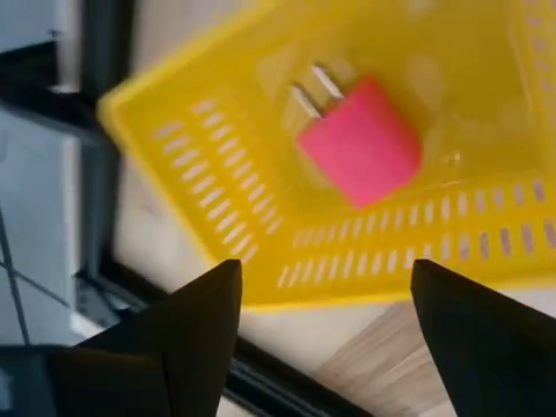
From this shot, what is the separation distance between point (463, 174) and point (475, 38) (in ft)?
0.183

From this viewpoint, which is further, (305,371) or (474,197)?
(305,371)

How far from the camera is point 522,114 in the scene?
0.140 metres

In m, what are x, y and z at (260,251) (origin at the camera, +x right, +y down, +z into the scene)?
(-0.009, 0.022, 0.187)

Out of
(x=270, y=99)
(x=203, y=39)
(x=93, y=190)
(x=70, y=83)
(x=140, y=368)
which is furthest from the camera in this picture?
(x=93, y=190)

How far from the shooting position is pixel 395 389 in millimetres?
270

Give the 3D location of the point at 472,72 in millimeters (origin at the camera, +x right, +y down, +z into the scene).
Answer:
(74, -52, 140)

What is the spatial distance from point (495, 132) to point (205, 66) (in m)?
0.116

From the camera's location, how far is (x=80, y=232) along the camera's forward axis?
281 mm

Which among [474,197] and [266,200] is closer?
[474,197]

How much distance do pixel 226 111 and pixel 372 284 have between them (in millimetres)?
105

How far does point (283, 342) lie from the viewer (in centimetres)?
29.3

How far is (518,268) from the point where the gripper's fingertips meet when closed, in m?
0.064

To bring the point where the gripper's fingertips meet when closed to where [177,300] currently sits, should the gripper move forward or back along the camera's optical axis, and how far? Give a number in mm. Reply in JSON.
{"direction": "back", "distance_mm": 30}

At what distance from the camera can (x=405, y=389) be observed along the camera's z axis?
0.871 ft

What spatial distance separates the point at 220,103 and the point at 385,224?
0.096 meters

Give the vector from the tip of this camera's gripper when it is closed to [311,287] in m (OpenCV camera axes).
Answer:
(-0.001, 0.015, 0.056)

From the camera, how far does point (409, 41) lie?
0.469 ft

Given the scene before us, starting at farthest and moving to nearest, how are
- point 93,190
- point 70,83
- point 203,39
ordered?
point 93,190 → point 70,83 → point 203,39

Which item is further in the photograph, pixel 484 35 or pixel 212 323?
pixel 484 35

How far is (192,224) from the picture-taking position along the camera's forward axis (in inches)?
6.33

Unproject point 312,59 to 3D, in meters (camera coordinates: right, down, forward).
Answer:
(0.015, -0.064, 0.162)

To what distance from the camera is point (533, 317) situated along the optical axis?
67 millimetres

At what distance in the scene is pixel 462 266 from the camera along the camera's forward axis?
0.425 feet

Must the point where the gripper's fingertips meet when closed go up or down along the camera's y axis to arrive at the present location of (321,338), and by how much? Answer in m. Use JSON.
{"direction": "down", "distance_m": 0.075}

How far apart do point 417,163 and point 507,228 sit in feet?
0.145

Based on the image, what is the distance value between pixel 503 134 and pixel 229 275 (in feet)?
0.408
